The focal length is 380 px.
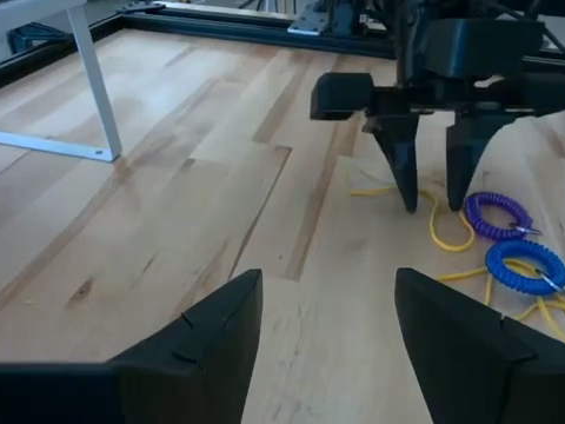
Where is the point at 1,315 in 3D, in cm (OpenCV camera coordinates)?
(-15.9, 5.9, 22.0)

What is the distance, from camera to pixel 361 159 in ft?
1.143

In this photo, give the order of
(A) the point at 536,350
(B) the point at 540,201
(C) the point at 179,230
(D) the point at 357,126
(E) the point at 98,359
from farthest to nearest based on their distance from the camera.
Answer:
(D) the point at 357,126 > (B) the point at 540,201 > (C) the point at 179,230 > (E) the point at 98,359 > (A) the point at 536,350

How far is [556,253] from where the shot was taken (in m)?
0.261

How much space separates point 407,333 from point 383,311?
0.135 meters

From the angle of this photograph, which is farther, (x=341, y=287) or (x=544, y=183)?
(x=544, y=183)

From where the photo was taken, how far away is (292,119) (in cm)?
40.4

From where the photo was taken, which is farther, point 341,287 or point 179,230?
point 179,230

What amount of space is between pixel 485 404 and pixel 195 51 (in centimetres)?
58.1

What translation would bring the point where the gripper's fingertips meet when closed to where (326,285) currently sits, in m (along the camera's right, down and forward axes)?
(0.013, 0.026, 0.130)

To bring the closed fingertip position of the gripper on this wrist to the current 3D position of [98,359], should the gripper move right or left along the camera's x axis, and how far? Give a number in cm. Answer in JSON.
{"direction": "left", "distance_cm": 11.1}

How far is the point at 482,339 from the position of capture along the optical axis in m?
0.065

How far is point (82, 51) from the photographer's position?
0.922 feet

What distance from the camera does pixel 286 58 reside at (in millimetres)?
542

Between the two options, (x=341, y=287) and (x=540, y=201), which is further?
(x=540, y=201)

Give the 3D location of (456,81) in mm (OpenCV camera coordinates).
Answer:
(124, -93, 267)

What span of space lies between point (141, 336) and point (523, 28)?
0.276 metres

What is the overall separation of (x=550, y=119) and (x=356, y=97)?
28.9 centimetres

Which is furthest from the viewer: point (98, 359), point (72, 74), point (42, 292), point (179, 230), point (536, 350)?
point (72, 74)

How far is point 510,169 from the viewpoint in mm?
340

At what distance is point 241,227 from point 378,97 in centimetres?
13.9

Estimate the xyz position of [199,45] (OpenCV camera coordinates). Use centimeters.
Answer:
(-12.4, -25.0, 57.8)

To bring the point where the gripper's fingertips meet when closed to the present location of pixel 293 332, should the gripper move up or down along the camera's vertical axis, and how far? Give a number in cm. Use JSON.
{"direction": "down", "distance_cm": 4.8}

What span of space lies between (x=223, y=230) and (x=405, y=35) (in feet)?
0.633

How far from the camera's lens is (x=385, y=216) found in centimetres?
28.9

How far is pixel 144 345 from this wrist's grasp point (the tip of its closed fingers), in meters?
0.059

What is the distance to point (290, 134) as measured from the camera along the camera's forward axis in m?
0.380
